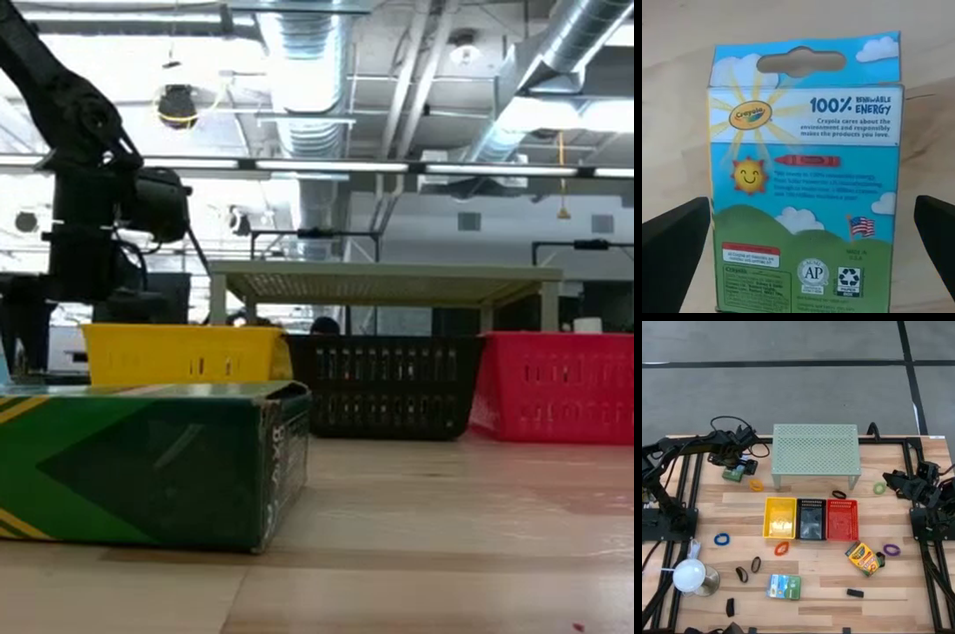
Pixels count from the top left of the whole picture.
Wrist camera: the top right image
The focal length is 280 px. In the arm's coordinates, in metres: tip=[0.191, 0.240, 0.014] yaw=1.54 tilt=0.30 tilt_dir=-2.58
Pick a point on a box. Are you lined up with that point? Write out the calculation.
Box: at (805, 174)
Spot straight below the gripper: (815, 208)
Offset right in the picture ≈ -0.002 m
Offset up in the picture ≈ 0.015 m
Picture right, in the arm's axes = (cos(yaw), sin(yaw)) = (cos(1.54), sin(1.54)) = (0.031, 1.000)
Picture up, in the arm's axes = (-sin(yaw), cos(yaw)) = (-1.000, 0.031)
Move = offset right × picture right + offset up × picture up = -0.002 × (0.031, 1.000) + 0.015 × (-1.000, 0.031) = (-0.015, -0.002) m
Goal = tip + move = (0.191, 0.240) + (-0.015, -0.002) = (0.176, 0.238) m
Distance to move = √((-0.015)² + (-0.002)²) = 0.015 m
Lined up (within 0.02 m)? 0.015 < 0.02, so yes
